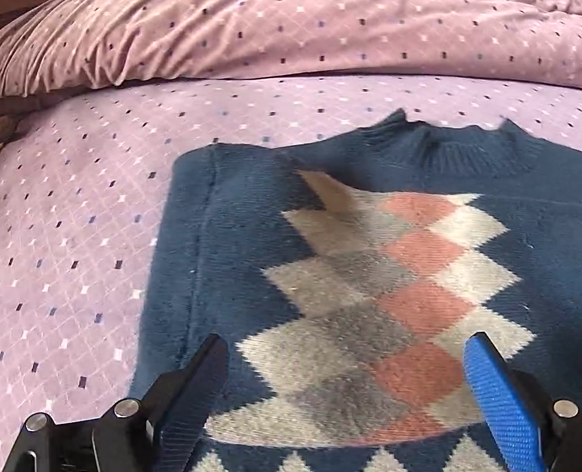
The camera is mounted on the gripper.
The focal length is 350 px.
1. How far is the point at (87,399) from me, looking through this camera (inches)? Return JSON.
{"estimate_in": 7.2}
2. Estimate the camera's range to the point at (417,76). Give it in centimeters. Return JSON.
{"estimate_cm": 41.3}
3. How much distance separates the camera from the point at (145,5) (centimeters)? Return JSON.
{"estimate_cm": 39.9}
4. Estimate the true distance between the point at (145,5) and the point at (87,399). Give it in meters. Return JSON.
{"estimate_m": 0.494}
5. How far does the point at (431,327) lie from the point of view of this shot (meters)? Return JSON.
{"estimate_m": 0.169}
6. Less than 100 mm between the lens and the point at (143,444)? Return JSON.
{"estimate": true}
